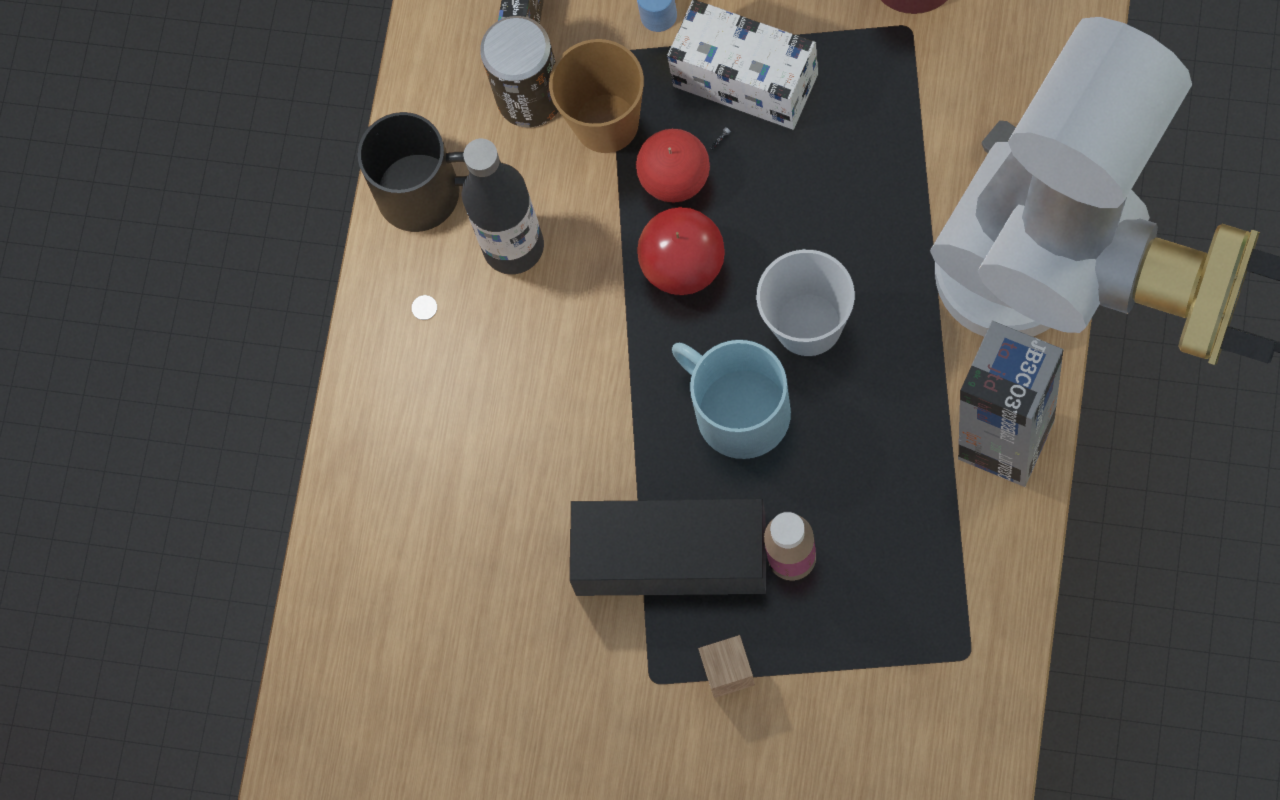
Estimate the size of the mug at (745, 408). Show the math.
Physical span ≈ 11.0 cm
Edge pixels: (722, 343), (761, 454)
Apparent span = √((761 - 722)² + (454 - 343)²) = 118 px
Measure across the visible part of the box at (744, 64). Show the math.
Physical span ≈ 13.8 cm
Edge pixels: (675, 39), (811, 88)
Apparent span = √((811 - 675)² + (88 - 39)²) = 145 px
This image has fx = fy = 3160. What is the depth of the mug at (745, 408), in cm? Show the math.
Distance from the camera = focal length · physical span / apparent span = 3160 · 11.0 / 118 = 294.6 cm
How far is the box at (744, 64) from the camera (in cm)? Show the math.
Distance from the camera = focal length · physical span / apparent span = 3160 · 13.8 / 145 = 300.7 cm
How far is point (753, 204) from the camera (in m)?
3.013
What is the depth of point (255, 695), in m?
3.605
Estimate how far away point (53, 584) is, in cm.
366.7
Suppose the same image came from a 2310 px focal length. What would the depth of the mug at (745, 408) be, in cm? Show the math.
Distance from the camera = focal length · physical span / apparent span = 2310 · 11.0 / 118 = 215.3 cm
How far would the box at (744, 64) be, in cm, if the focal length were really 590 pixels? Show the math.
Distance from the camera = focal length · physical span / apparent span = 590 · 13.8 / 145 = 56.2 cm
